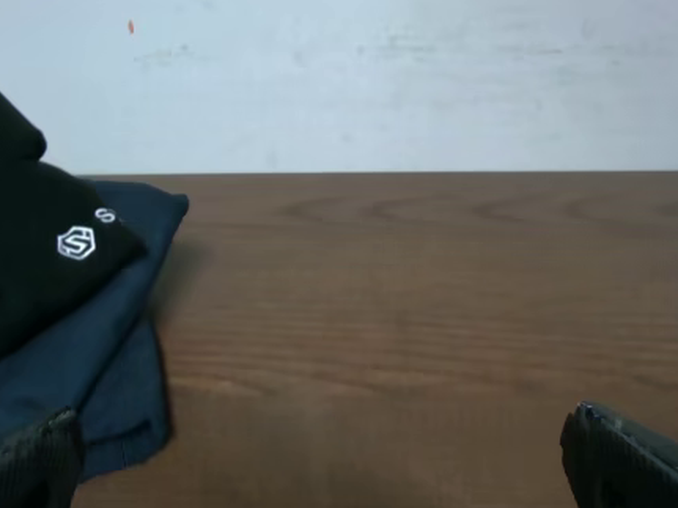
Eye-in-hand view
- camera-to-pale wall seen at x=450, y=62 distance: 55 cm
- the point at x=120, y=299 ↔ the point at x=431, y=464 distance: 21 cm
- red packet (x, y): Not found
- the point at x=150, y=493 z-depth: 26 cm
